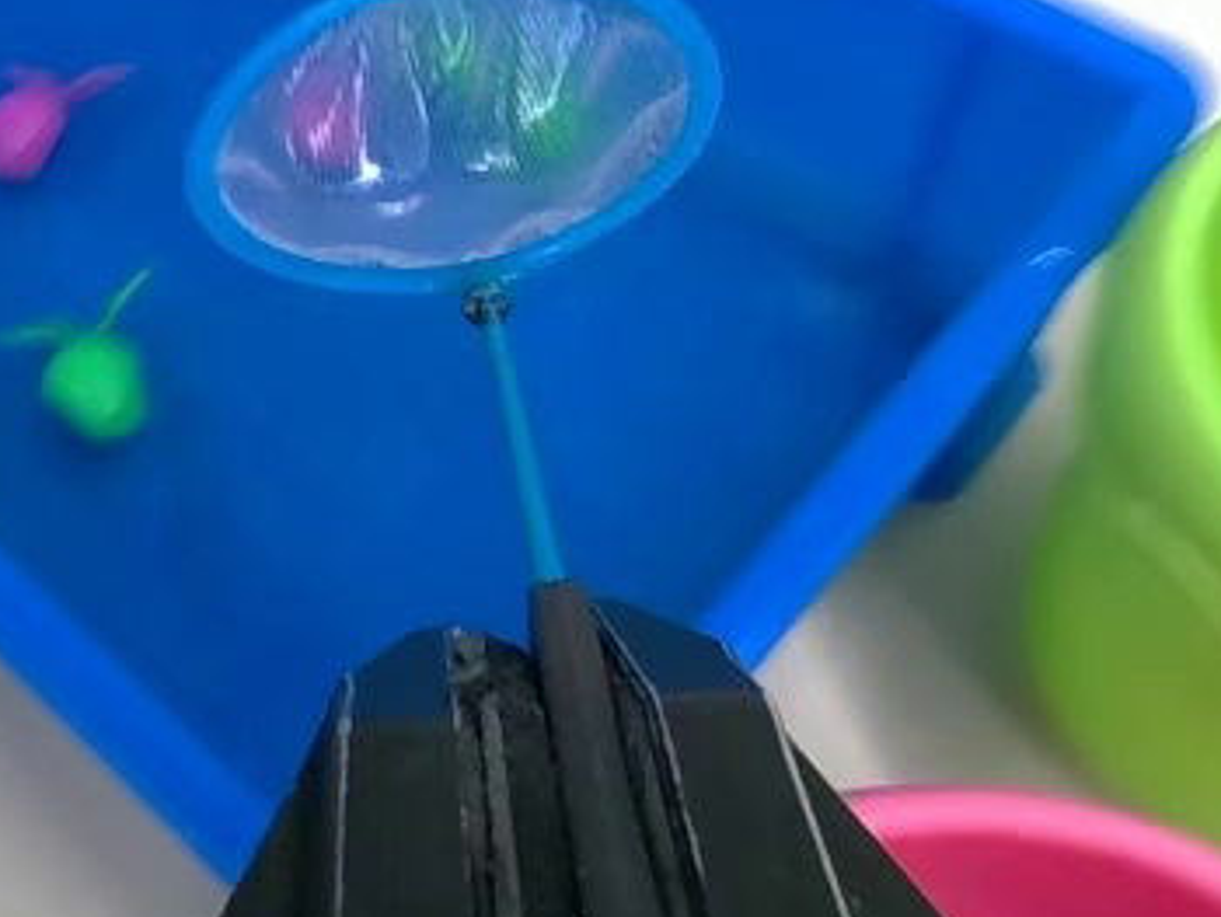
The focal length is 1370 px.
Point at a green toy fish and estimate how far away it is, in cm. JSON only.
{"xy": [92, 381], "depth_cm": 25.9}
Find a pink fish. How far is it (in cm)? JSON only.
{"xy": [22, 127], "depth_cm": 29.8}
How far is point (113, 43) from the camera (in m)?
0.323
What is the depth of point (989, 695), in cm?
23.9
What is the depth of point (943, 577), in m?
0.248
